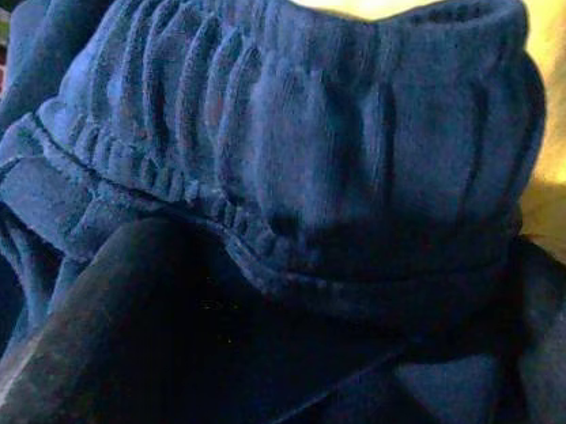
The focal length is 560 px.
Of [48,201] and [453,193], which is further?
[48,201]

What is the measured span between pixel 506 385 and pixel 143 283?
5.8 cm

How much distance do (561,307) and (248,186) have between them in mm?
47

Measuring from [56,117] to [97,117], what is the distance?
0.011m

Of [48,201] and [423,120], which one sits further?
[48,201]

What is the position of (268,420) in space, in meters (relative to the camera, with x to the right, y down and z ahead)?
(-0.002, 0.031, 0.080)

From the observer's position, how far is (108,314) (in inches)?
2.65

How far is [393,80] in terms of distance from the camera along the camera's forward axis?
2.83 inches

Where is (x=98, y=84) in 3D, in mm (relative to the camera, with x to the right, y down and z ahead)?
(-30, -21, 92)

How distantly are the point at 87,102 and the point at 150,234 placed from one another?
2.7cm

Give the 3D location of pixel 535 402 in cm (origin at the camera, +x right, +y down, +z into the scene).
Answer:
(3.8, 2.9, 8.1)

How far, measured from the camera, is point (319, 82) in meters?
0.072

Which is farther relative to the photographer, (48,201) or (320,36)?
(48,201)

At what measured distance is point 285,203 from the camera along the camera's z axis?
78mm

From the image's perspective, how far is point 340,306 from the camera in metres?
0.081

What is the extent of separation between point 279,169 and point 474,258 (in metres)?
0.031

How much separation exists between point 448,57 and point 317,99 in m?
0.018

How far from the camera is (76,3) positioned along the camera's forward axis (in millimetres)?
123

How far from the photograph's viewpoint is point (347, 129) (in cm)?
7.2

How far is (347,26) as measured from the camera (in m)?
0.071

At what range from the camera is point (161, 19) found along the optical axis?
8.5cm
